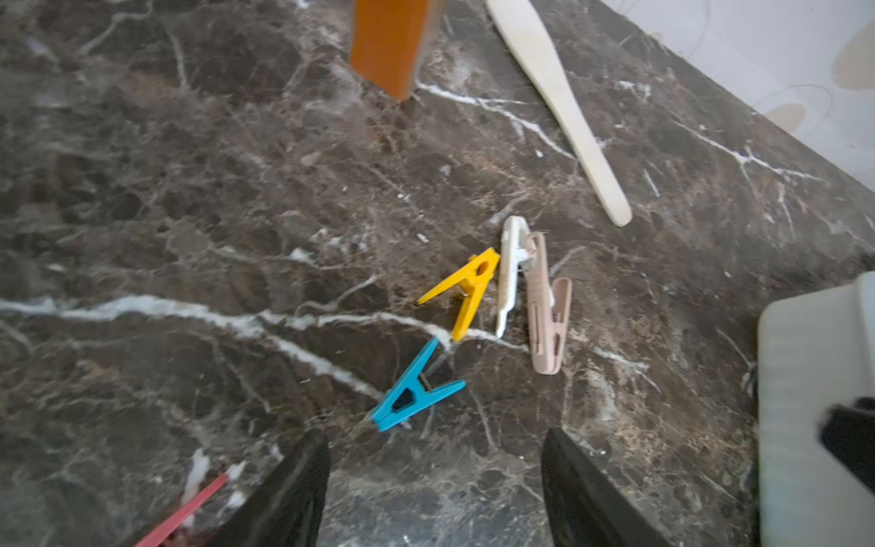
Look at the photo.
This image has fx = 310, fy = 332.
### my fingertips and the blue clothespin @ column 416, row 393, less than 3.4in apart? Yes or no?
Yes

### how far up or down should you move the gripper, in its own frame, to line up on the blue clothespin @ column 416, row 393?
1.3in down

